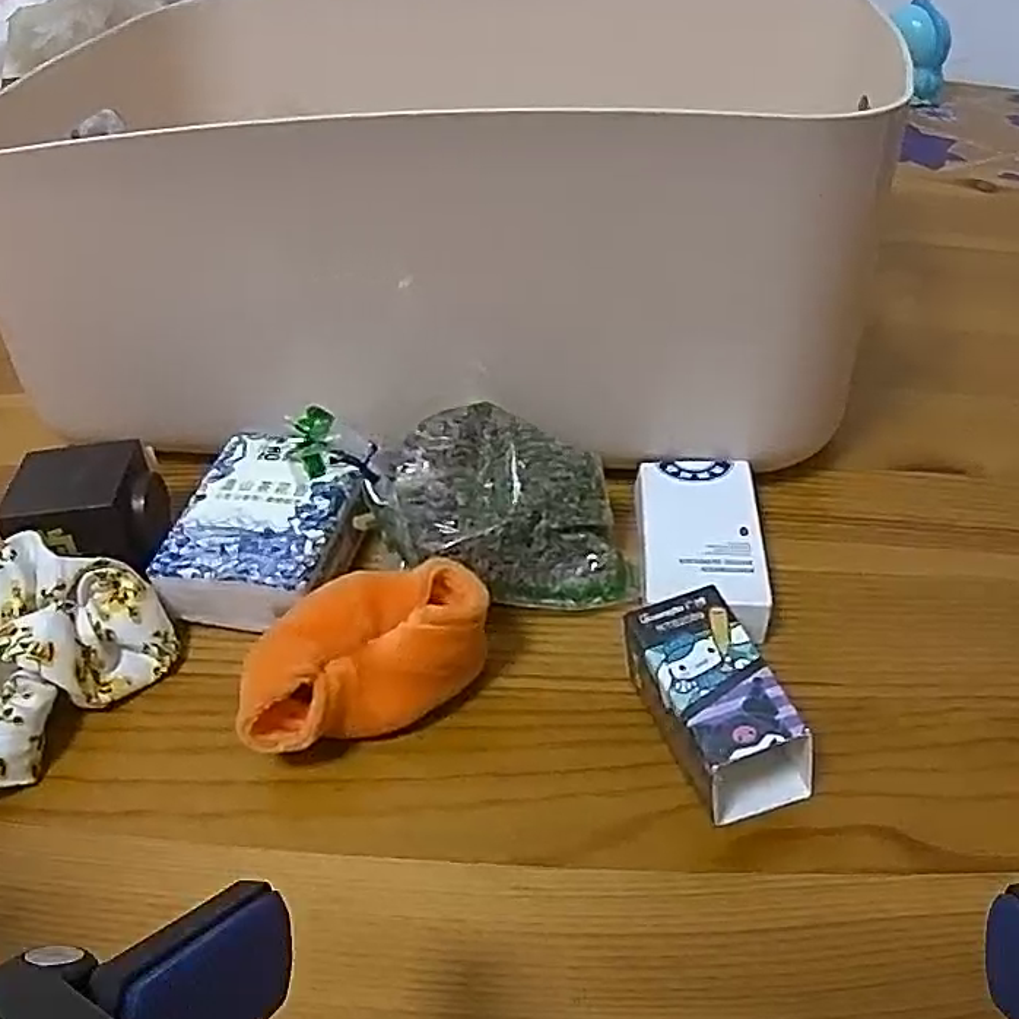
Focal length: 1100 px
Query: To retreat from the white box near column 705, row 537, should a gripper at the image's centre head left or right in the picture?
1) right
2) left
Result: 2)
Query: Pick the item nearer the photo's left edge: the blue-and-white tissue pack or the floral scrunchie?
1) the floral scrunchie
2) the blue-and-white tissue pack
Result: 1)
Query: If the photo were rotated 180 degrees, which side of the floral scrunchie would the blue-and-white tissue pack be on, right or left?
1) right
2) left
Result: 2)
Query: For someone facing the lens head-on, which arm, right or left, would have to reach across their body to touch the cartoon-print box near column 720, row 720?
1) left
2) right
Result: 2)
